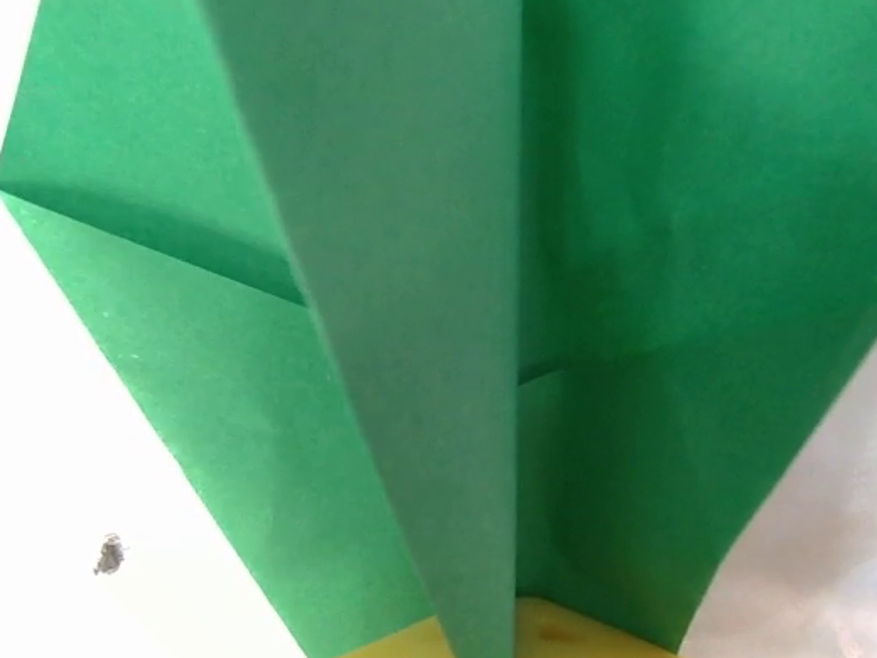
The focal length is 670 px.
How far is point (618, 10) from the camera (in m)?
0.066
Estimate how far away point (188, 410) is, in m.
0.083
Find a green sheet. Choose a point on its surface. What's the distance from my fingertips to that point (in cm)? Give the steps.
Where the fingertips would meet: pixel (511, 630), depth: about 9.3 cm
Green sheet: pixel (484, 275), depth: about 5.8 cm
Forward = object depth - fingertip depth = 5.8 - 9.3 = -3.5 cm
Right of the fingertips: about -0.3 cm
Down from the fingertips: about -4.4 cm
Distance = sqrt(forward^2 + right^2 + down^2) = sqrt((-3.5)^2 + (-0.3)^2 + (-4.4)^2) = 5.6 cm
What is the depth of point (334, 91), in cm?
4.5
